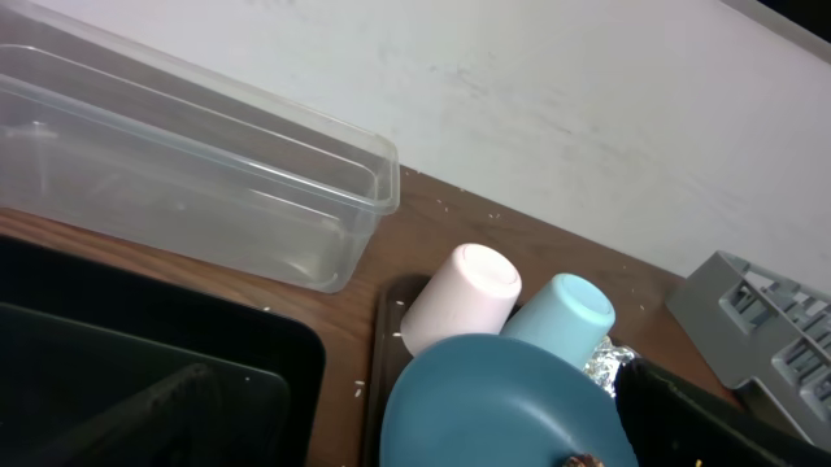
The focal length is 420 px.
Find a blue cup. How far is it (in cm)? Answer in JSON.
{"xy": [564, 322], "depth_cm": 31.5}
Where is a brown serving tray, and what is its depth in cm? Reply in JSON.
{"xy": [391, 356], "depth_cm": 31.3}
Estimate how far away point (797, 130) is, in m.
0.597
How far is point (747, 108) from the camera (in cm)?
57.9
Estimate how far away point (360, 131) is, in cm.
38.3
